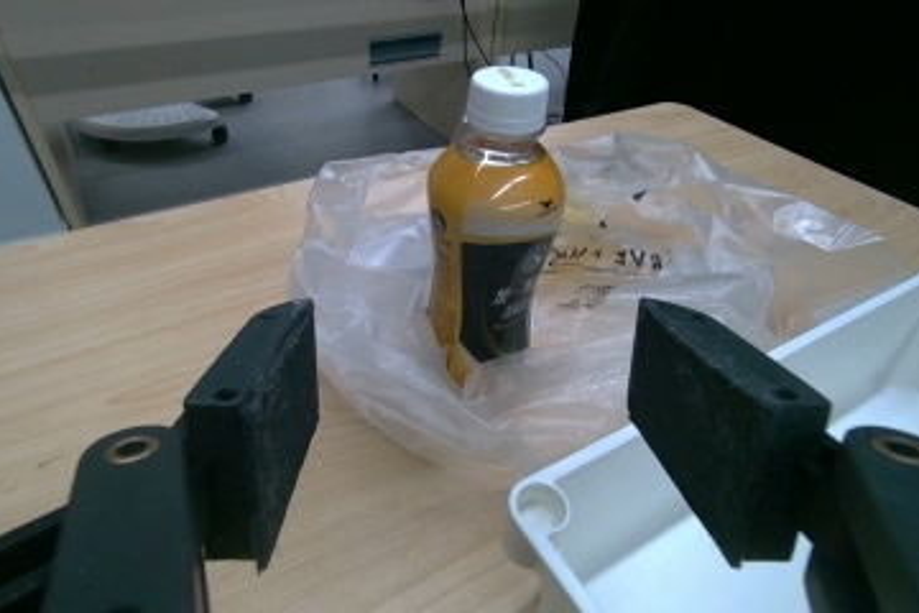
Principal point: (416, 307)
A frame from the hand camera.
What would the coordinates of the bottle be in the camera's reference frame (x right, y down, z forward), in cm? (3.0, -4.3, 21.1)
